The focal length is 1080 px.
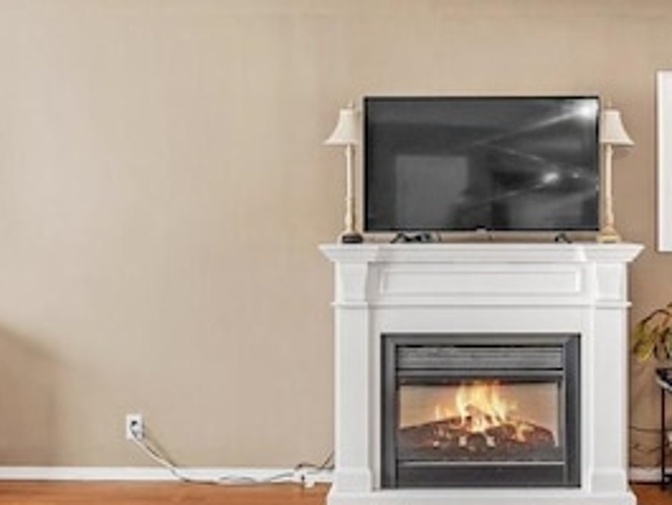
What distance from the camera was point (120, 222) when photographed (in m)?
5.59

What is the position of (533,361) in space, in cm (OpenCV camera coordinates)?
(93, 51, 501)

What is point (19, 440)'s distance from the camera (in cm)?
568

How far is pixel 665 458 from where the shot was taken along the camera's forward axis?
5.20 m

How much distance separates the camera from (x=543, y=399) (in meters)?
5.04

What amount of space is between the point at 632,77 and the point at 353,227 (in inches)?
62.2

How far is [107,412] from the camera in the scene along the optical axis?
18.4ft

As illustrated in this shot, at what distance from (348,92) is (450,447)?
1.81m

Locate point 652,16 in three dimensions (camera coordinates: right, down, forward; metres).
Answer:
(1.58, -1.18, 5.20)

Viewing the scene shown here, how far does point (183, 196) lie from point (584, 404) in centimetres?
223

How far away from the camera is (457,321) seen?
503 cm

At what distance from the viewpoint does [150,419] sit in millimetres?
5586

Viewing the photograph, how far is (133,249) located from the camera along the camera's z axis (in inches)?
220

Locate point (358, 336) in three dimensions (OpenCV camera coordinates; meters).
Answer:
(0.11, 0.39, 5.04)

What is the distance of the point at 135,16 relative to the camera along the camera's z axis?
555cm

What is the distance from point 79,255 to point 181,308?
1.88 feet

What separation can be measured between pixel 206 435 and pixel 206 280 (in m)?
0.77

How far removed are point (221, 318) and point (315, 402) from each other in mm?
629
